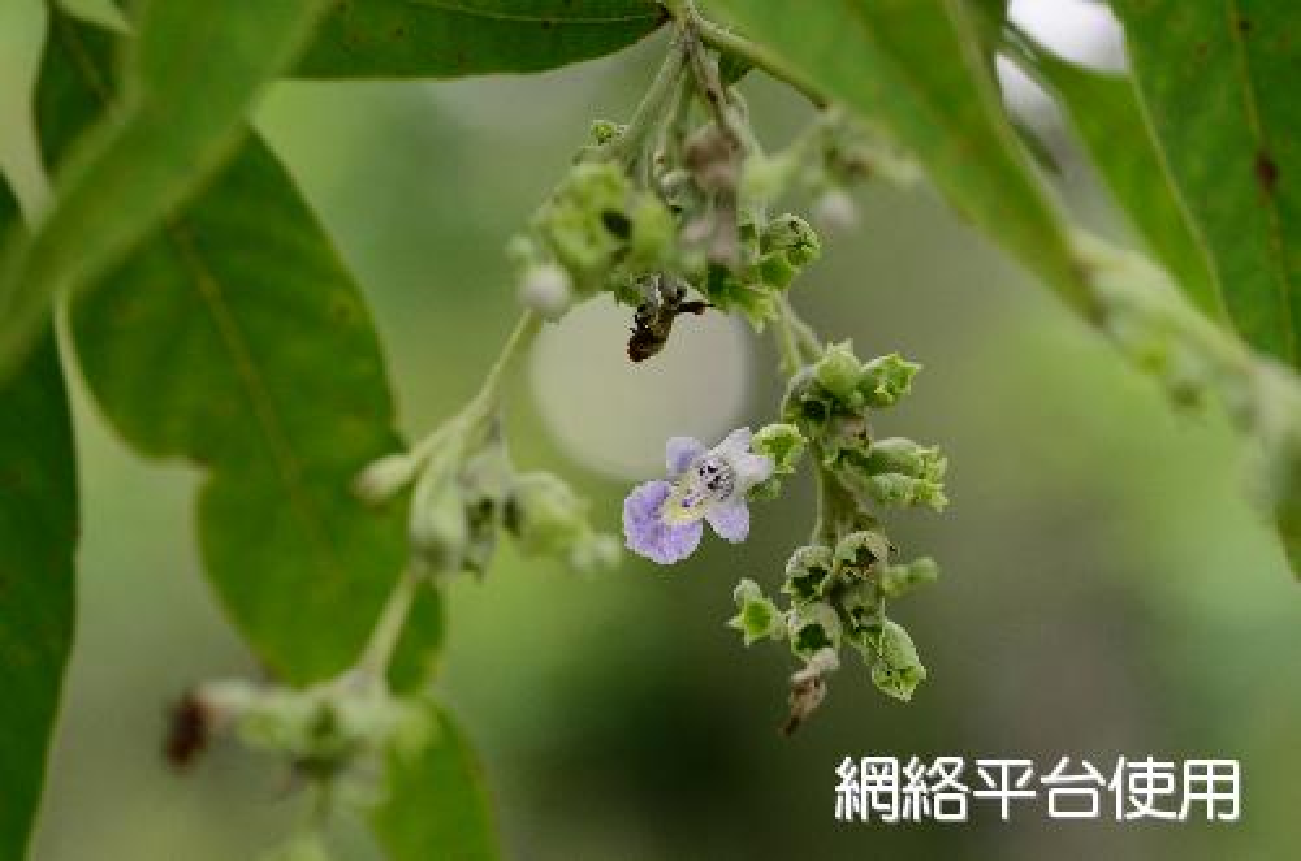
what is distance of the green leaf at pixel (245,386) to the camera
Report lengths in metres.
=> 0.222 m
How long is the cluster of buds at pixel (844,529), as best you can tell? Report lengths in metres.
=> 0.024 m
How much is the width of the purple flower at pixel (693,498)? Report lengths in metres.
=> 0.008 m
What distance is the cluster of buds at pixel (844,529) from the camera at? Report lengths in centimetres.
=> 20.5 cm
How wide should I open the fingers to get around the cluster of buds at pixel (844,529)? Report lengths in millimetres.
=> 12 mm
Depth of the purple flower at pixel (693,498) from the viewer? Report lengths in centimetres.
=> 21.1 cm
